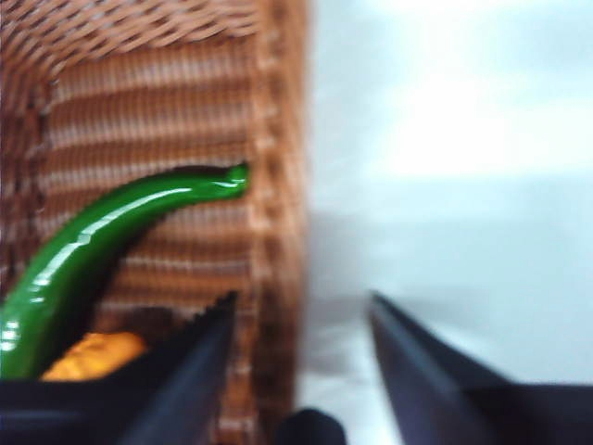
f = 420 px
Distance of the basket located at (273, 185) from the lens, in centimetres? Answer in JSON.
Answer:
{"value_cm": 12.4}
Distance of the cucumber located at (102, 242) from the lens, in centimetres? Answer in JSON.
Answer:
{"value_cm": 17.1}
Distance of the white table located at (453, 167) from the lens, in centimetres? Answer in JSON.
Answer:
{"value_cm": 15.8}
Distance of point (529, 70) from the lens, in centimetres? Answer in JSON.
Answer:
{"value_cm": 15.0}
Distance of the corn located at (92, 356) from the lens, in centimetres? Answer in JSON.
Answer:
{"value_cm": 15.9}
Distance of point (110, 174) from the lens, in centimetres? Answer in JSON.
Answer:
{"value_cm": 19.8}
